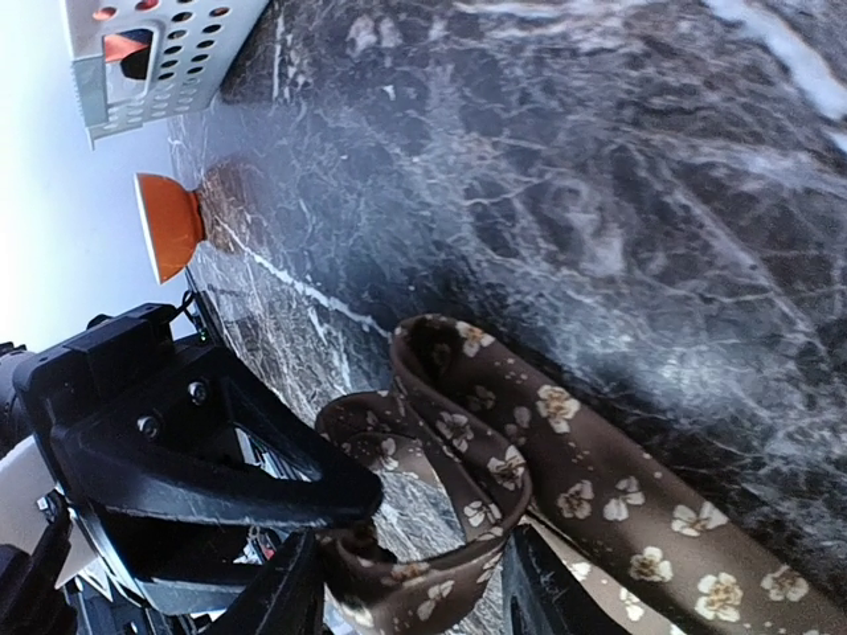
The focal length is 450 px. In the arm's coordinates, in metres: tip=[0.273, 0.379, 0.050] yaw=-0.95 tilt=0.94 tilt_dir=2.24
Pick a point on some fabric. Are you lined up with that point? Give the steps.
Fabric: at (469, 420)
Going straight down, the gripper lands at: (465, 516)
Error right in the picture ≈ -0.010 m
Error up in the picture ≈ 0.020 m
Picture right, in the arm's axes = (cos(yaw), sin(yaw)) = (cos(-0.95), sin(-0.95)) = (0.582, -0.813)
Picture up, in the arm's axes = (-sin(yaw), cos(yaw)) = (0.813, 0.582)
Move = error right × picture right + error up × picture up = -0.010 × (0.582, -0.813) + 0.020 × (0.813, 0.582) = (0.010, 0.020) m
New position = tip + move = (0.273, 0.379) + (0.010, 0.020) = (0.283, 0.399) m
Distance to move = √(0.010² + 0.020²) = 0.022 m
Lined up (within 0.02 m)? 0.022 ≥ 0.02, so no
